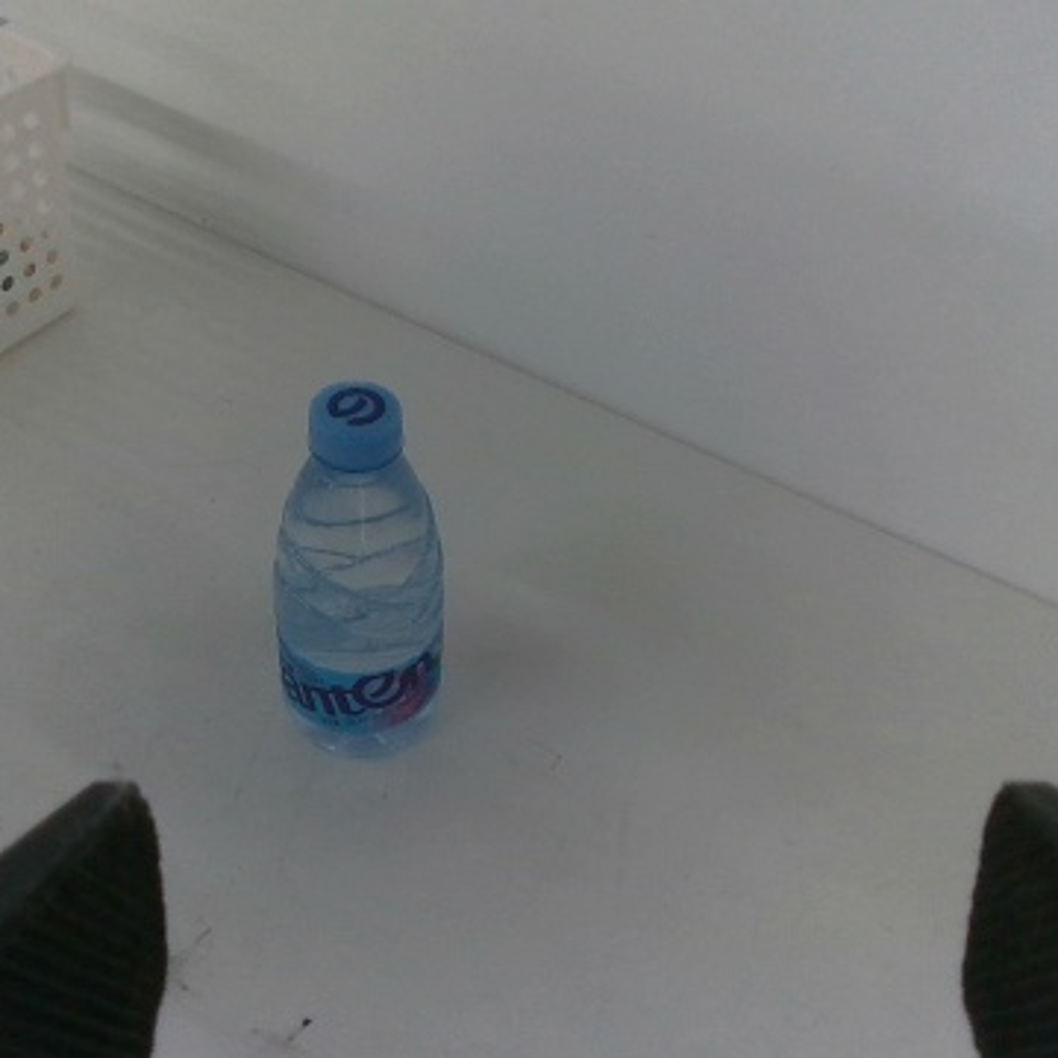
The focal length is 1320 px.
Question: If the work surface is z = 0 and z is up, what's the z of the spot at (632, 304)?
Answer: Its height is 73 mm.

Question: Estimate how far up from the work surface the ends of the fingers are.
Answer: The drop is 343 mm.

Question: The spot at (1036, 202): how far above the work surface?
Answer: It's 190 mm up.

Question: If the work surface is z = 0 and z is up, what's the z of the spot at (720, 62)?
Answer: Its height is 204 mm.

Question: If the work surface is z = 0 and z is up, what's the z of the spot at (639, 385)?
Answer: Its height is 26 mm.

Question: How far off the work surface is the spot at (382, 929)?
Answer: It's 0 mm up.

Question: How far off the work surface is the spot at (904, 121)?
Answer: It's 205 mm up.

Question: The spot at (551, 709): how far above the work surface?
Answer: Its height is 0 mm.

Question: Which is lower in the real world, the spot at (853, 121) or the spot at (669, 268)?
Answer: The spot at (669, 268) is lower.

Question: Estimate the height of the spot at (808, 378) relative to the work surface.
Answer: It's 71 mm up.

